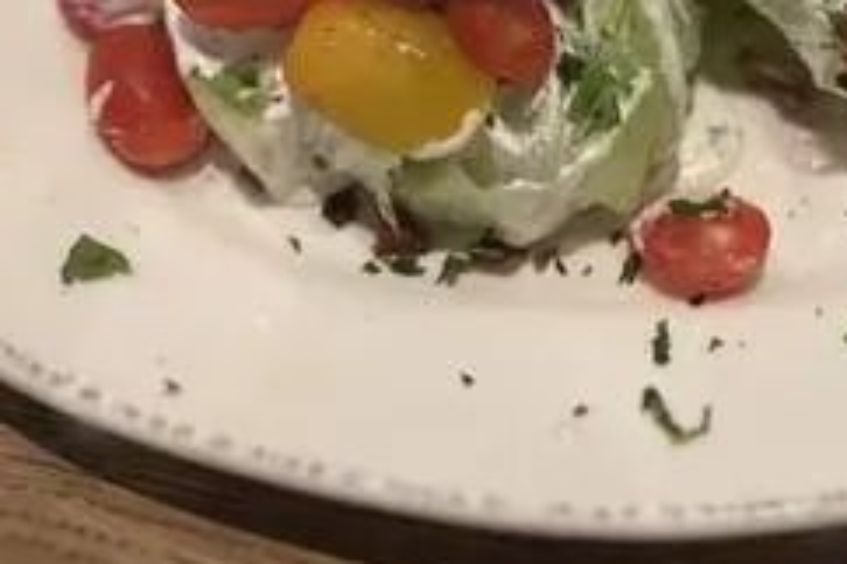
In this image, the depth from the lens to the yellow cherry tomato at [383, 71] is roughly 620 mm.
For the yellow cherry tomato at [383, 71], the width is 23 mm.
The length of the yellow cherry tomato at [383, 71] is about 34 mm.
